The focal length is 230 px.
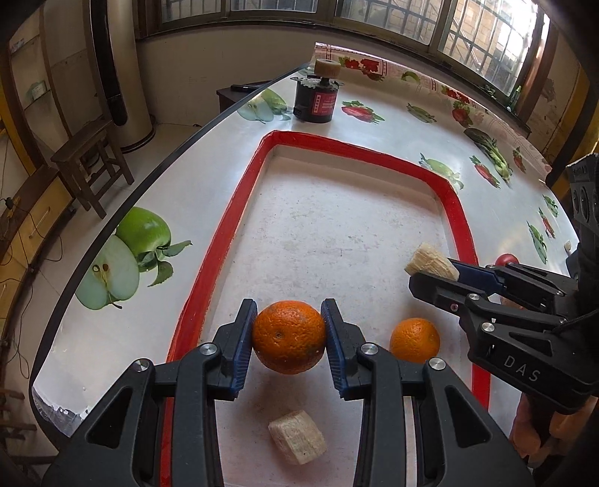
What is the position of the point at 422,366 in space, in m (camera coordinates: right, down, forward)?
(0.052, 0.046, 0.069)

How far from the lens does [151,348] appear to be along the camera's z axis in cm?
12.0

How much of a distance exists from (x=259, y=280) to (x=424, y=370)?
116 mm

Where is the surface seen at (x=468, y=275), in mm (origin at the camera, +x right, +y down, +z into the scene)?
(129, 21, 126)

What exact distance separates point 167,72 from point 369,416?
1985 millimetres

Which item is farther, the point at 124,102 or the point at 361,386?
the point at 124,102

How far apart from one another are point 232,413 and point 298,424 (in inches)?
1.65

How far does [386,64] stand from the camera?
1.155 ft

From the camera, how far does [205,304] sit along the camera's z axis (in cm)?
12.7

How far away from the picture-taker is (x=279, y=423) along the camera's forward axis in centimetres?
9.1

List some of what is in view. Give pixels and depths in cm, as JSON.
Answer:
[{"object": "pale banana chunk", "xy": [298, 442], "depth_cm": 8.2}, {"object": "red-rimmed tray", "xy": [359, 150], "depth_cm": 21.0}, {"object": "cork-coloured wheel", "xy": [327, 68], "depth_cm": 22.5}]

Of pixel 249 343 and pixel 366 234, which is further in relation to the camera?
pixel 366 234

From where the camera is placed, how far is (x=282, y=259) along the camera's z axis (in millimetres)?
166

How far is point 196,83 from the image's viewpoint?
49.50 inches

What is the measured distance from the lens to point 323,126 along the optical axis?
0.288 metres

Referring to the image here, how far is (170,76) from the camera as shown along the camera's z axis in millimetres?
1215

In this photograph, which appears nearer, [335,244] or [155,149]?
[335,244]

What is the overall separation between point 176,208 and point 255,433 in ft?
0.571
